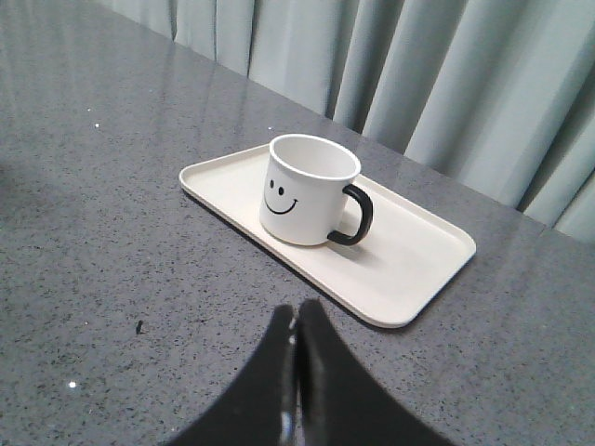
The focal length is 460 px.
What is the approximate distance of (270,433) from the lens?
63 millimetres

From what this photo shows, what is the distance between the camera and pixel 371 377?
0.08 meters

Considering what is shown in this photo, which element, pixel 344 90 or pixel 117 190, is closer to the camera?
pixel 117 190

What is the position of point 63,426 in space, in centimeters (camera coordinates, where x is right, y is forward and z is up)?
(-13.9, 27.8, -12.9)

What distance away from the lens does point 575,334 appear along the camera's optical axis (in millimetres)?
450

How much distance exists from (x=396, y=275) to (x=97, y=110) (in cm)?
46.8

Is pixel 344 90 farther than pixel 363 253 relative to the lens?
Yes

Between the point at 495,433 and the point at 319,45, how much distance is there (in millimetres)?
624

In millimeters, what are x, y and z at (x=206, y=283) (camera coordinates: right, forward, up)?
(-77, 403, -63)

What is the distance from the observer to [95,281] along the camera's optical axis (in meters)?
0.38

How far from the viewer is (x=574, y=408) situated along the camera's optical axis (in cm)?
37.1

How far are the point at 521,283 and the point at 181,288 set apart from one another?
362mm

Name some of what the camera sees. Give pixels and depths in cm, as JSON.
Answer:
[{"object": "plate", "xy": [418, 259], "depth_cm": 49.7}, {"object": "mug", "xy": [307, 190], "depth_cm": 42.7}]

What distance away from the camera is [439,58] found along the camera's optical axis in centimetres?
68.6

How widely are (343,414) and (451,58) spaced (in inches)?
26.02

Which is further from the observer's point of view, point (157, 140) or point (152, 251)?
point (157, 140)

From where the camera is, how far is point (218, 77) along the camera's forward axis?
2.834ft

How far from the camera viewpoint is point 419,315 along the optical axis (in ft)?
1.40
